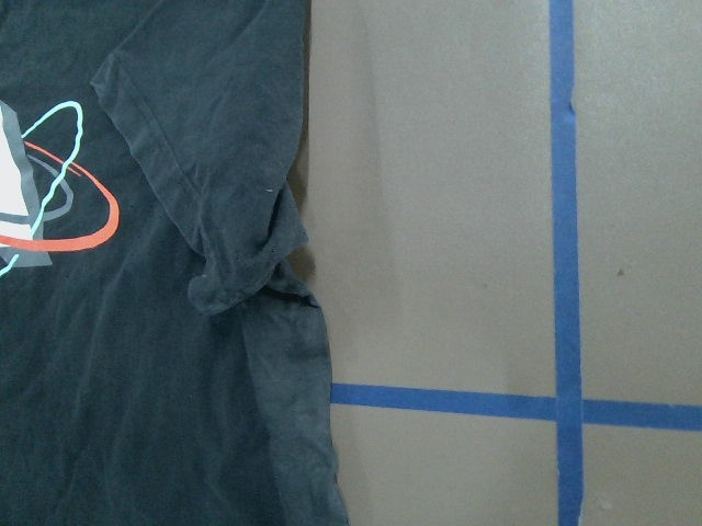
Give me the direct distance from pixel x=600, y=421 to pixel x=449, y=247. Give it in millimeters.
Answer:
96 millimeters.
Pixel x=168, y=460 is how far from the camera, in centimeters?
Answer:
26.9 centimeters.
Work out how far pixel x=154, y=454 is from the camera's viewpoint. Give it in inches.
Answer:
10.7 inches.
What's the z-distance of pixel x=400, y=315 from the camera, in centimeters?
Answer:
24.0 centimeters.
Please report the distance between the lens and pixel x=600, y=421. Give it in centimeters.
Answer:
20.7 centimeters.
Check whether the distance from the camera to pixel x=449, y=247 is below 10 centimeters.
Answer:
No.
